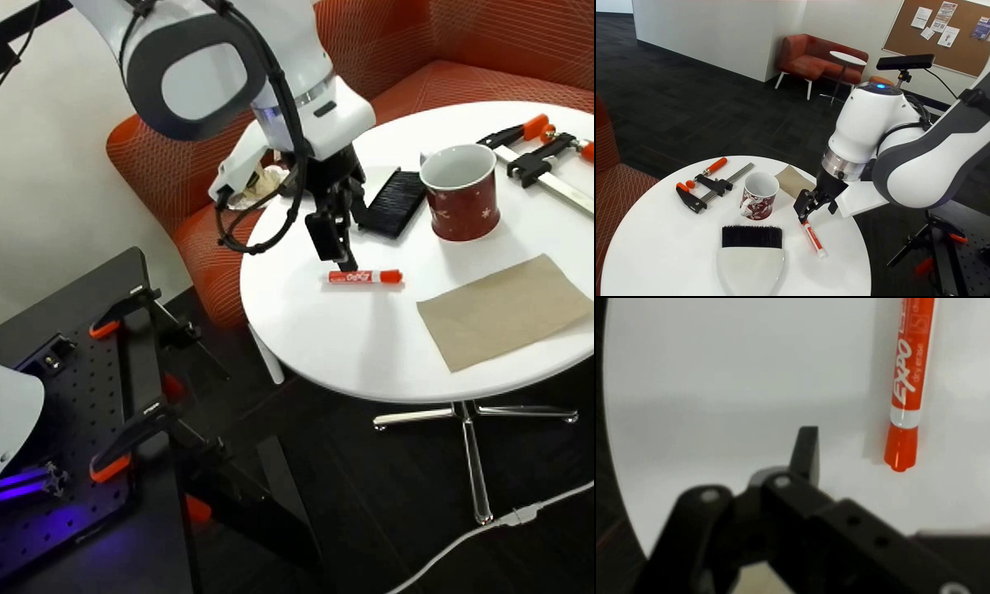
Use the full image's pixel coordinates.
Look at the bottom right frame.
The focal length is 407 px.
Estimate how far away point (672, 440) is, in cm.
23.7
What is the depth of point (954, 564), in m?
0.084
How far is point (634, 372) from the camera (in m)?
0.220
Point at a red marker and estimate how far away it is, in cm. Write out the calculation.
Position in the image: (914, 345)
Edge pixels: (896, 356), (928, 360)
Span in the image = sqrt((928 - 896)**2 + (360 - 356)**2) = 32 px
Actual span ~ 1.6 cm
Depth = focal length * actual span / span in the image = 407 * 1.6 / 32 = 20.4 cm
